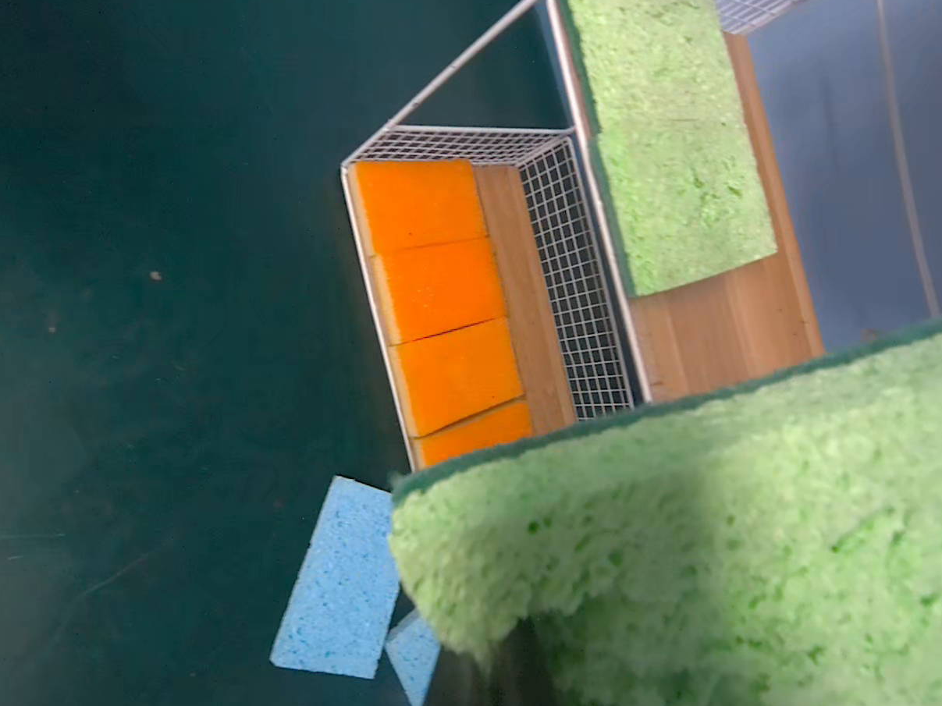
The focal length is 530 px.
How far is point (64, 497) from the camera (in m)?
0.306
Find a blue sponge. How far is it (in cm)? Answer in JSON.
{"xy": [329, 639], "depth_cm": 37.4}
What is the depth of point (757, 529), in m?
0.082
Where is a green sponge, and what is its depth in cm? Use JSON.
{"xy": [793, 561], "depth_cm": 8.4}
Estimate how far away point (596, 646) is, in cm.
8.2
